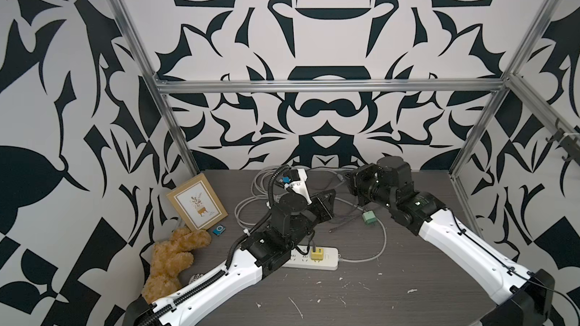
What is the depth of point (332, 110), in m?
1.040
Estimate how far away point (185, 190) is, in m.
0.946
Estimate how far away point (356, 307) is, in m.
0.863
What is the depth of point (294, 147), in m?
1.171
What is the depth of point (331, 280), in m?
0.917
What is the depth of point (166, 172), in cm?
103.9
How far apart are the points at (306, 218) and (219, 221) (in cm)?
62.3
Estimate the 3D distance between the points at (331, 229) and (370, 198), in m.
0.417
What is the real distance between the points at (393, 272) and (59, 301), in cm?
89.8
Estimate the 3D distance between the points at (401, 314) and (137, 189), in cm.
92.3
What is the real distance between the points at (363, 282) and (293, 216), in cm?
50.3
